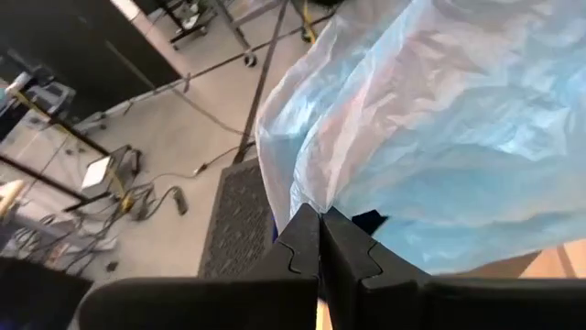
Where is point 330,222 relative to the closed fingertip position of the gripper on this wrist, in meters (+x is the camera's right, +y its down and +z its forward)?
(0.001, -0.003, -0.021)

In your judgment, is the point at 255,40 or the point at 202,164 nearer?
the point at 202,164

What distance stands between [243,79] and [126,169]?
1.313m

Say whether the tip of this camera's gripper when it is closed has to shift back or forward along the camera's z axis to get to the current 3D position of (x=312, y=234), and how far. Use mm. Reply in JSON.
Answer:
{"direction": "back", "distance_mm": 30}

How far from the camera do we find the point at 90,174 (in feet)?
8.591

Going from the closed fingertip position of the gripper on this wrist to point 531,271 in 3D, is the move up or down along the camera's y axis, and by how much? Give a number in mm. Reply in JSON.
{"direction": "down", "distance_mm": 103}

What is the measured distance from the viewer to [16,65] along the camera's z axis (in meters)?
2.455

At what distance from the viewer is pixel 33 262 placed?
1.788 m

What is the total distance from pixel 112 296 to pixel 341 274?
5.3 centimetres

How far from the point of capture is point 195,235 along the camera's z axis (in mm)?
1784

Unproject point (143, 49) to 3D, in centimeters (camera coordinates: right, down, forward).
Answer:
(-151.8, -118.7, 293.4)

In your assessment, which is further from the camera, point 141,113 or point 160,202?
point 141,113

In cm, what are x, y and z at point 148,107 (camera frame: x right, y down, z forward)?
(-166.1, -68.3, 334.1)

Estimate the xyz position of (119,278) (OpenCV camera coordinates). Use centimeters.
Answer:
(-114.1, 71.3, 190.5)

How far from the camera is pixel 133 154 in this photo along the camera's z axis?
265.6 cm

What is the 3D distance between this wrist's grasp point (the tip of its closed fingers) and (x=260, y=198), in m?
0.773

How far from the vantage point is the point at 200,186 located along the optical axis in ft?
6.678

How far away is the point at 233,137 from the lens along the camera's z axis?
2168mm

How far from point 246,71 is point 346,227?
2734mm

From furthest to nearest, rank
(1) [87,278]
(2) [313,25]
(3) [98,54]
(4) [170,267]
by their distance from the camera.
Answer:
(3) [98,54]
(2) [313,25]
(1) [87,278]
(4) [170,267]

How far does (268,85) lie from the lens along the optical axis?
2338 mm

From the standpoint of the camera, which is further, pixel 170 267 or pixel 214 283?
pixel 170 267

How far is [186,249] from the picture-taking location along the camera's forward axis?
1.751m

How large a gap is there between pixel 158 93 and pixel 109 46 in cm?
68.2

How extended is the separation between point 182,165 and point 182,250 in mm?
767

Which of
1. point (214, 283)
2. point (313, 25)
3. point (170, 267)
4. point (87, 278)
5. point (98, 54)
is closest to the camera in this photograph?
point (214, 283)

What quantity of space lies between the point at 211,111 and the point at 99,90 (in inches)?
63.99
